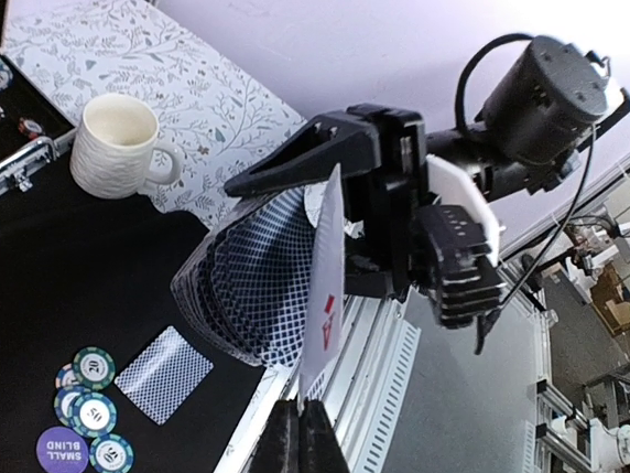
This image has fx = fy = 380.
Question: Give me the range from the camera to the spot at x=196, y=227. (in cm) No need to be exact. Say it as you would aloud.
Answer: forty-two centimetres

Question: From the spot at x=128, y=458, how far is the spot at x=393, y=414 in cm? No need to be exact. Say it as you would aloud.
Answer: thirty-three centimetres

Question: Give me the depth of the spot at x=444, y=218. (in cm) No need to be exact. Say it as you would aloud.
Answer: fourteen centimetres

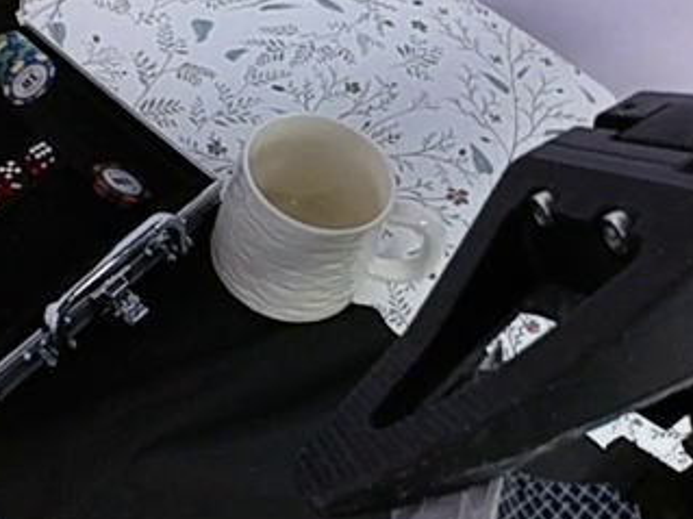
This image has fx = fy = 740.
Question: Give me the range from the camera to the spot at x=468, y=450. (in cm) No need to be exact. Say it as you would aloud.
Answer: ten centimetres

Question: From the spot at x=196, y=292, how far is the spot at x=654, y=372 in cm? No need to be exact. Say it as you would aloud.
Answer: thirty-six centimetres

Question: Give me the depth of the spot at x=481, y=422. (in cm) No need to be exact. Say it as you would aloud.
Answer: ten centimetres

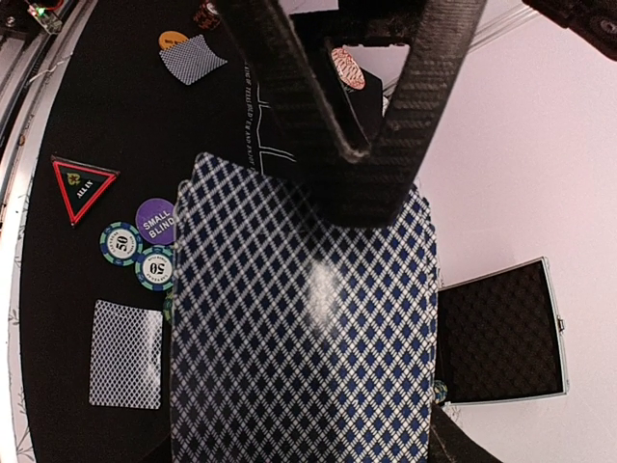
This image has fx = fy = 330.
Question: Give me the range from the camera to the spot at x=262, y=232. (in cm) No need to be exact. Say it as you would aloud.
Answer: seven centimetres

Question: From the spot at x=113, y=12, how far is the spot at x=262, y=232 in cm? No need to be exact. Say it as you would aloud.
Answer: forty-three centimetres

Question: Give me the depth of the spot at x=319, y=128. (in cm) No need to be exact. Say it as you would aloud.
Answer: six centimetres

